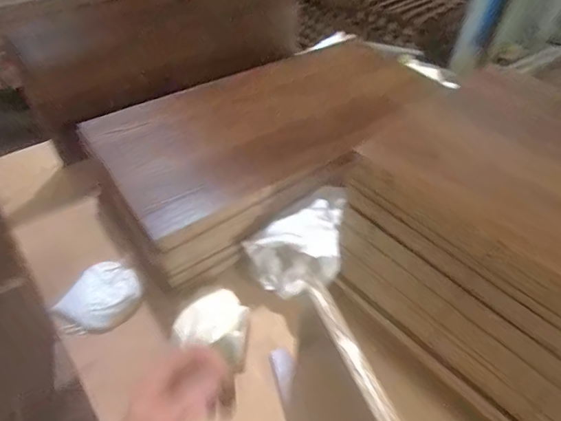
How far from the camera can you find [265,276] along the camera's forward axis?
2.190 feet

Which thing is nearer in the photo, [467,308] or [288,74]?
[467,308]

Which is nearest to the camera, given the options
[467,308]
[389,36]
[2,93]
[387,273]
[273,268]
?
[467,308]

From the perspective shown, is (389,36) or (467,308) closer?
(467,308)

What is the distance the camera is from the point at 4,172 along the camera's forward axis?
0.94 m

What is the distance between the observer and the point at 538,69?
2.38 meters

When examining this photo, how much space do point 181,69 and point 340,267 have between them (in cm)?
71.1

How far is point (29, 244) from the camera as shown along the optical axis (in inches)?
30.31

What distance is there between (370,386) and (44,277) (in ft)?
2.43

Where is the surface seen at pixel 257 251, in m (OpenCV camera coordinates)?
(-0.040, 0.071, 0.667)

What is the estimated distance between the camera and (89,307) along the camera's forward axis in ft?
2.11

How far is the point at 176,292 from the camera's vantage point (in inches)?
26.11

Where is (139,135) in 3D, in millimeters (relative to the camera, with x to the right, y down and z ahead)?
(-258, -138, 708)

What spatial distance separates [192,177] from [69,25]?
455mm

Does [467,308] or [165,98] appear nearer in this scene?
[467,308]

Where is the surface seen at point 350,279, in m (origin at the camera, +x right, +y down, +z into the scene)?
(0.105, 0.104, 0.582)

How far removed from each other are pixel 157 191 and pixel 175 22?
1.528 ft

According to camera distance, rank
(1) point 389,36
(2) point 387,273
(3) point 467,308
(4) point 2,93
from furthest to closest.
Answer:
(1) point 389,36
(4) point 2,93
(2) point 387,273
(3) point 467,308

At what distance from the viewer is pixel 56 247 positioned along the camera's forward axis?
0.79 meters

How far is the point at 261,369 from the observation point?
0.58 metres

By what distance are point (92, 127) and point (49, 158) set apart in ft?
1.09

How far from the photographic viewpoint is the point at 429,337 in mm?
528

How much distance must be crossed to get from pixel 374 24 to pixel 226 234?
7.963 ft
